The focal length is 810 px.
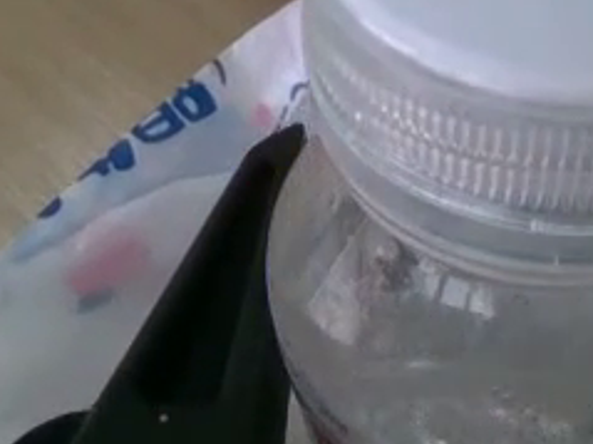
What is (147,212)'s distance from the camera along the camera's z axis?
0.268 metres

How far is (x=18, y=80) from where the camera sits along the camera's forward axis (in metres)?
0.381

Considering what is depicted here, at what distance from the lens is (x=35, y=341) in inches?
9.91

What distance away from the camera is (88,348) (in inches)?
10.24

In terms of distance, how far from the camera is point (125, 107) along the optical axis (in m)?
0.361

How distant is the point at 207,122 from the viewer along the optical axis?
28.9 centimetres
